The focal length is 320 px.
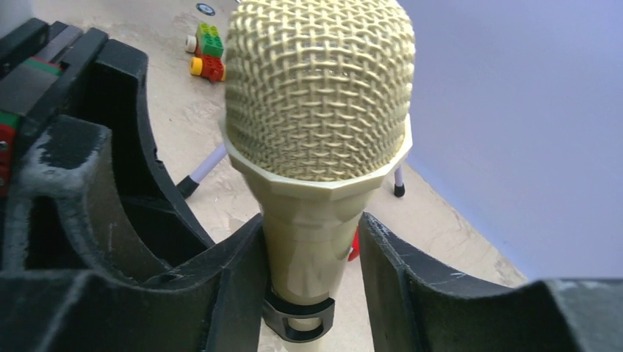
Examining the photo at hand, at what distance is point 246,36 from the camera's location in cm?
7.0

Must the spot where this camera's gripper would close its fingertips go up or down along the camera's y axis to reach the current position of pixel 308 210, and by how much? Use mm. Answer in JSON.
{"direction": "up", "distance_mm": 18}

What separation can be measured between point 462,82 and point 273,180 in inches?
25.14

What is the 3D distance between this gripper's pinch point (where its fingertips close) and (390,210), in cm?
43.5

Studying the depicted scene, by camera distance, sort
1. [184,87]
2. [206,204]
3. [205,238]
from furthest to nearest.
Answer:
1. [184,87]
2. [206,204]
3. [205,238]

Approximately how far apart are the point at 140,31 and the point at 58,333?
0.613m

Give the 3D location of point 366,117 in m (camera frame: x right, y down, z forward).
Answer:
(0.012, -0.015, 0.076)

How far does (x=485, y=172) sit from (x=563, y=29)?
27.4 cm

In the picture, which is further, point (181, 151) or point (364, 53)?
point (181, 151)

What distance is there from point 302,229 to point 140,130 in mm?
66

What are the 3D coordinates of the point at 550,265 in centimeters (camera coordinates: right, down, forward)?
(48.0, 17.6, 64.9)

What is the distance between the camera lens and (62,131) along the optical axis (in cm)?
6.6

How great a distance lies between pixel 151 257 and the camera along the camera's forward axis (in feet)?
0.341

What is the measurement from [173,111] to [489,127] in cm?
56.6

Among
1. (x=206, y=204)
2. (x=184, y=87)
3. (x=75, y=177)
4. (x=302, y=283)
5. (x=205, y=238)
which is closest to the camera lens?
(x=75, y=177)

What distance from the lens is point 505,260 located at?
2.157ft

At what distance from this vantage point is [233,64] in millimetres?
74

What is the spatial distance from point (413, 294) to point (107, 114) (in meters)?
0.104

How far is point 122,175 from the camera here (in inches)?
4.60

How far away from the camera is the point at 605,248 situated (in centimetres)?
58.9

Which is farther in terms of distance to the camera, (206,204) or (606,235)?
(606,235)

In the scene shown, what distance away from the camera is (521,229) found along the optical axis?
2.141 feet

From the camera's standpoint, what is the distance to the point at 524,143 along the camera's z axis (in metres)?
0.597

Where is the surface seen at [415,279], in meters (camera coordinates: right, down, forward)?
(0.022, 0.023, 0.072)

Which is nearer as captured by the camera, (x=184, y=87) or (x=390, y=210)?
(x=184, y=87)

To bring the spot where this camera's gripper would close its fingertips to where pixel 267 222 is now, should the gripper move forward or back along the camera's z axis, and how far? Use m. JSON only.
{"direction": "back", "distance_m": 0.043}

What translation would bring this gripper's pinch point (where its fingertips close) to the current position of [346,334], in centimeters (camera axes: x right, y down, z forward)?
(3.5, 15.2, 21.7)
